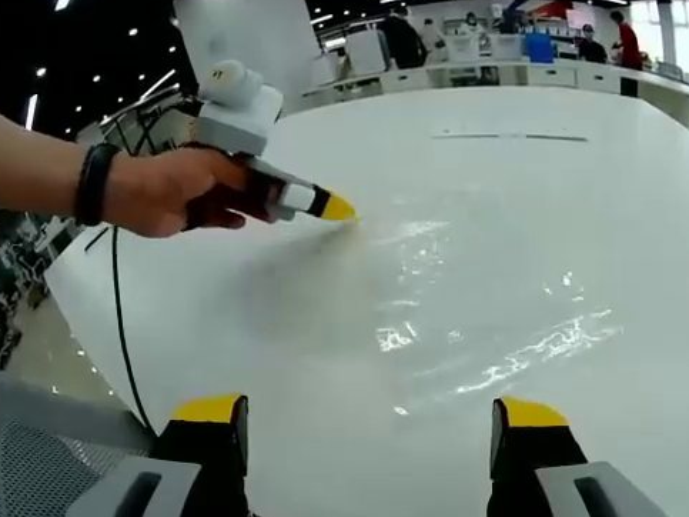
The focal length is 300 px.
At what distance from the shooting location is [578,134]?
391 millimetres

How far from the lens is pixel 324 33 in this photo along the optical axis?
10.926 feet

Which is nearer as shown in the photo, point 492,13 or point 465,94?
point 465,94

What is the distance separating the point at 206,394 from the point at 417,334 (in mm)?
164

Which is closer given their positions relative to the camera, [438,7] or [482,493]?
[482,493]

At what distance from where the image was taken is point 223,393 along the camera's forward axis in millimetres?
194

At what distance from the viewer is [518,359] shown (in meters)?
0.156

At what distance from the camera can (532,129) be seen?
445 mm

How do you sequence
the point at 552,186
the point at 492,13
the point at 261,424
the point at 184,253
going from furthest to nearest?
the point at 492,13, the point at 184,253, the point at 552,186, the point at 261,424

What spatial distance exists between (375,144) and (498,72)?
3.204 m

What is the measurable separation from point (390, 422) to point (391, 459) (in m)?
0.023

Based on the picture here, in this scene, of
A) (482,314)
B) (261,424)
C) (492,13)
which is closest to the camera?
(261,424)

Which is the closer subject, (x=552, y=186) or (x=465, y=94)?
(x=552, y=186)

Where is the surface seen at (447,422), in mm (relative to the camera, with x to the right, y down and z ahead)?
(55, 91, 142)

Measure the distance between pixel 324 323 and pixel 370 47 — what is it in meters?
2.183

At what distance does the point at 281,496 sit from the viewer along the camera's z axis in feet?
0.415

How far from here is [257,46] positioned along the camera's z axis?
1925 mm

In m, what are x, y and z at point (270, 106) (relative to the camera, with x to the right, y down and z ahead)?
(-0.064, -0.126, 0.222)

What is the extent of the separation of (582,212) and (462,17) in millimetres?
4563

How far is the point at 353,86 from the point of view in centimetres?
209.3

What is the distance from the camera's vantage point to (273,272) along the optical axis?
301 millimetres

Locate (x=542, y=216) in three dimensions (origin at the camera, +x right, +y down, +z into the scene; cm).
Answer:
(19.8, -4.2, 25.3)

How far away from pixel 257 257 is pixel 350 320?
0.517ft
